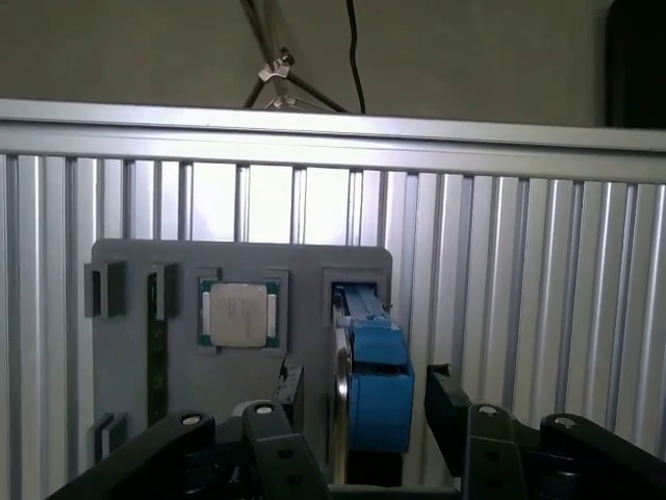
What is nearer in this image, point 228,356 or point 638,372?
point 228,356

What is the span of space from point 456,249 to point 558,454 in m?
0.21

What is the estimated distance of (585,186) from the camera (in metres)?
0.31

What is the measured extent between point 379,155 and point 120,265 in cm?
19.5

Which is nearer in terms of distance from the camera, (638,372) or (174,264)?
(174,264)

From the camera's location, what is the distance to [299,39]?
3.597 ft

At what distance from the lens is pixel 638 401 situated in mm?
309

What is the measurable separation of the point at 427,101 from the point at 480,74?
0.17 m

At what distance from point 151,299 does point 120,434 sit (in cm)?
9.9

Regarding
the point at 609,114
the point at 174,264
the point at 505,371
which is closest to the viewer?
the point at 174,264

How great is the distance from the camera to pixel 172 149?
0.960ft

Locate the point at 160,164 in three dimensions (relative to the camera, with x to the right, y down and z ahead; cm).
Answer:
(-12.4, -6.6, 29.5)

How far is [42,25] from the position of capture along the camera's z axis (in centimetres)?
108.4

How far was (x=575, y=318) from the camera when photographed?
0.31 metres

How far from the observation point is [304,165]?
0.974 ft

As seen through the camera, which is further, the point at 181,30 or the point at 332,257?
the point at 181,30

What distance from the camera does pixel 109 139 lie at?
291mm

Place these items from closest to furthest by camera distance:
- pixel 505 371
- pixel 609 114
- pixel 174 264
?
pixel 174 264
pixel 505 371
pixel 609 114

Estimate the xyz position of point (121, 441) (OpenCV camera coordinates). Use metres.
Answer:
(-0.144, 0.126, 0.277)

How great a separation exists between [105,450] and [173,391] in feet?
0.17

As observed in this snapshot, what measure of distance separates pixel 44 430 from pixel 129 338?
3.72 inches

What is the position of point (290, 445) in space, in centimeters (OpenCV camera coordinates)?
(-0.9, 4.3, 9.3)

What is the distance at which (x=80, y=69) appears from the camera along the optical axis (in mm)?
1080
